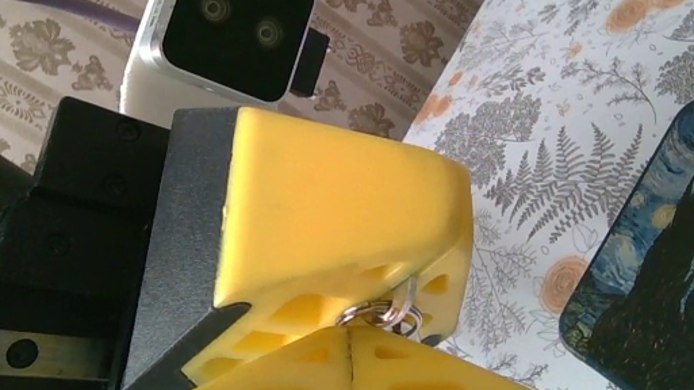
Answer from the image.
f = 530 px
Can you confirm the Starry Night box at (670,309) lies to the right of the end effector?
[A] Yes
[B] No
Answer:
[A]
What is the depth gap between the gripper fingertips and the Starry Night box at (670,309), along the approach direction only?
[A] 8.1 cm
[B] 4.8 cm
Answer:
[A]
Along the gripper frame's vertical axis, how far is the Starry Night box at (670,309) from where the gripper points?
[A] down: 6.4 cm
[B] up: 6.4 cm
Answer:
[A]
